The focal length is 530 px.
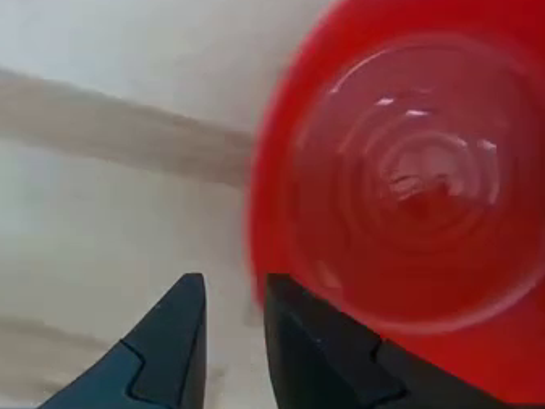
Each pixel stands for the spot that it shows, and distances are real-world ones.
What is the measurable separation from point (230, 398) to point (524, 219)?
103 mm

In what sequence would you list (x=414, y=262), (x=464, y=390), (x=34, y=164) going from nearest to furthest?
(x=464, y=390) → (x=34, y=164) → (x=414, y=262)

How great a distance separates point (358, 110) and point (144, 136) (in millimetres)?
61

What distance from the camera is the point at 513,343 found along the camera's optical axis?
16.2 centimetres

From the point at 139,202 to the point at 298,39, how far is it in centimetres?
6.4

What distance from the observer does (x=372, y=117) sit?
6.07 inches

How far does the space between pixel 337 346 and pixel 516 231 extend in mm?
111

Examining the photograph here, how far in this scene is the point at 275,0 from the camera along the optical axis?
0.15m

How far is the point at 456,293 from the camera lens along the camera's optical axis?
16.7 centimetres

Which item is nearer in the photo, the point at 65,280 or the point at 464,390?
the point at 464,390

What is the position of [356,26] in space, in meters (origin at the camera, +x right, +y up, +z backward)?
(0.021, 0.046, -0.143)

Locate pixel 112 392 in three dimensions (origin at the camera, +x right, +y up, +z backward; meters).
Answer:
(-0.018, -0.021, -0.058)

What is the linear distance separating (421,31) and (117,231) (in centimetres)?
10.0

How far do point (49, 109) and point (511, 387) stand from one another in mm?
151

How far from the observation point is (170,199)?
0.496 feet

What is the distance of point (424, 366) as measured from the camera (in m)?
0.07

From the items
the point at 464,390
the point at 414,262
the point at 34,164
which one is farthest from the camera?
the point at 414,262

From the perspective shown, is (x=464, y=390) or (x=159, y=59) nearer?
(x=464, y=390)

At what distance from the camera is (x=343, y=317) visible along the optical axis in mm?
86

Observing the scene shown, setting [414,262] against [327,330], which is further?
[414,262]

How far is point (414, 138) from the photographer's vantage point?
15.7 cm

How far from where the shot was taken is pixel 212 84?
5.85 inches

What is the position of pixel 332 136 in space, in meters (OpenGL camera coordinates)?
(0.016, 0.019, -0.154)
